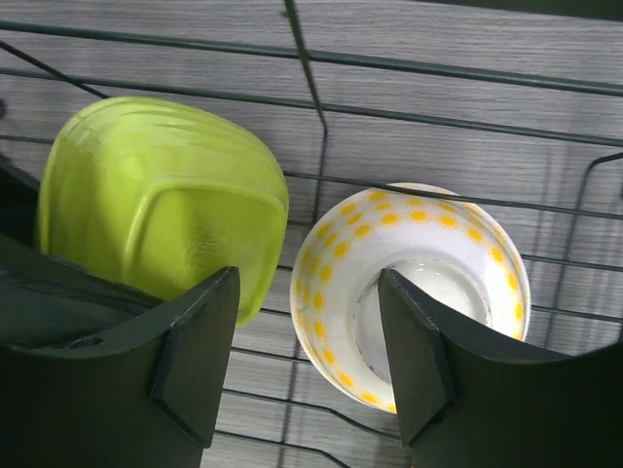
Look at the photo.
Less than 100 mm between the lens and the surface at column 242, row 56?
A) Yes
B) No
B)
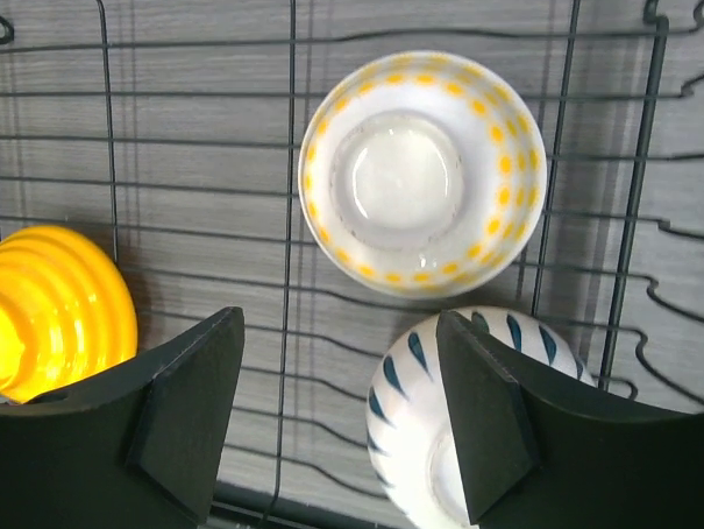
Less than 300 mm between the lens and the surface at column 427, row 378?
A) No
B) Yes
B)
